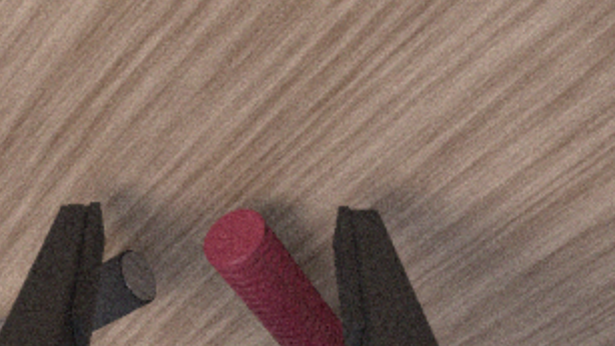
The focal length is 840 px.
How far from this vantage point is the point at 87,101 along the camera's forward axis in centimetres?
12.9

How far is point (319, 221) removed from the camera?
155 mm

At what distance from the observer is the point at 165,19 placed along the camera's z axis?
12.0cm

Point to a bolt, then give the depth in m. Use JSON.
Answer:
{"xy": [291, 317], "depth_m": 0.150}

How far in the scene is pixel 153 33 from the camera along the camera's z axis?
12.2 cm

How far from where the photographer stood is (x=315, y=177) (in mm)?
147

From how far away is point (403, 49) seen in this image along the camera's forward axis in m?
0.129

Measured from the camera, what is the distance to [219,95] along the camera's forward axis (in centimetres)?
13.2

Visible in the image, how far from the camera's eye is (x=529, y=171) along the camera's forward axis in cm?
15.1
